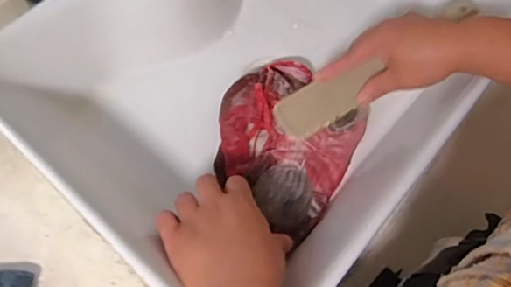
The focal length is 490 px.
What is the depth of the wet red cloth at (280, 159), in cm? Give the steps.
Opposite edges: (366, 108), (273, 232)
Physical span ~ 15.7 cm
Span in pixels = sqrt((366 - 273)**2 + (232 - 108)**2) = 155 px
Distance = focal length * physical span / span in pixels = 490 * 15.7 / 155 = 49.6 cm
